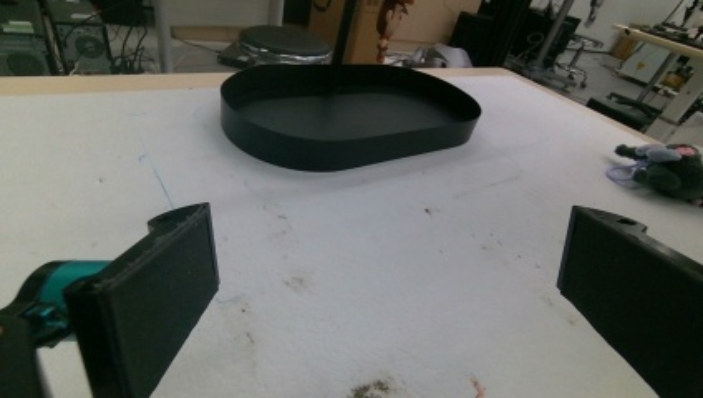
Prompt: The spot at pixel (158, 98) further away than the tray located at (274, 145)? (Y/N)
Response: Y

Prompt: Which is further into the scene, the spot at pixel (304, 296) or the spot at pixel (601, 57)?
Response: Farther: the spot at pixel (601, 57)

Prompt: Looking at this photo, what's the depth of the spot at pixel (188, 234)? A rough figure will do.
Response: Roughly 77 mm from the viewpoint.

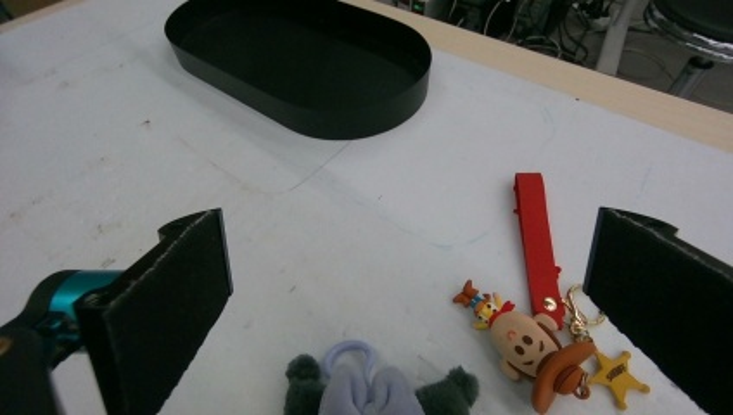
Prompt: The oval tray located at (363, 116) further away than the plush toy located at (376, 389)? (Y/N)
Response: Y

Prompt: Which is further into the scene, the spot at pixel (400, 315) or the cowboy keychain located at (526, 339)?
Response: Farther: the spot at pixel (400, 315)

Prompt: Looking at this photo, what's the depth of the spot at pixel (301, 71)? A rough figure will do.
Response: Roughly 368 mm from the viewpoint.

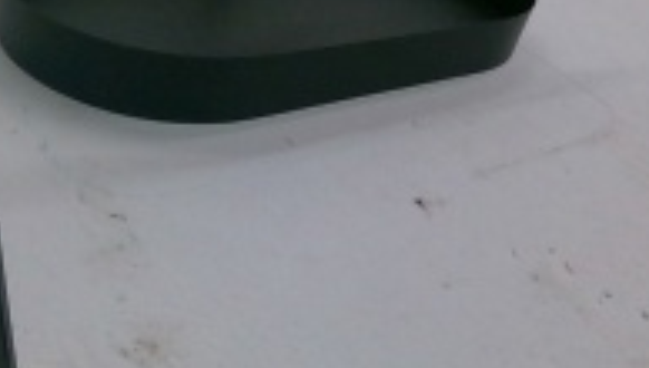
Prompt: The black tray located at (245, 15) further away than the spot at pixel (11, 292)? (Y/N)
Response: Y

Prompt: Which is further into the scene, the spot at pixel (567, 252) or the spot at pixel (342, 349)?
Response: Farther: the spot at pixel (567, 252)

Prompt: Looking at this photo, what's the depth of the spot at pixel (339, 145)? A rough figure will do.
Response: Roughly 315 mm from the viewpoint.

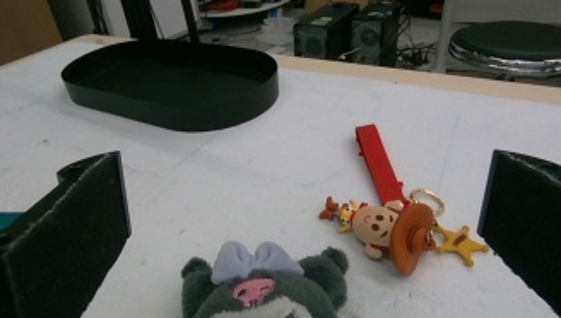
Prompt: The spot at pixel (327, 281) further away than the red strap located at (375, 158)? (Y/N)
Response: N

Prompt: Which is further into the scene, the spot at pixel (360, 301) or the plush toy located at (264, 308)?
Response: Farther: the spot at pixel (360, 301)

Prompt: Looking at this photo, what's the depth of the spot at pixel (469, 105)? A rough figure will do.
Response: Roughly 368 mm from the viewpoint.

